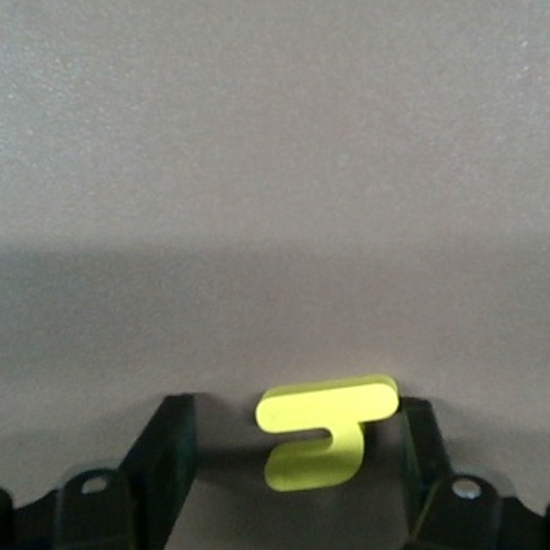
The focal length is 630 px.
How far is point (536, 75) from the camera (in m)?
0.148
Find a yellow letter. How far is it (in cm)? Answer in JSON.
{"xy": [336, 406], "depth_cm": 14.6}
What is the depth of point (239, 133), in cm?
15.0
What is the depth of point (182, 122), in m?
0.150
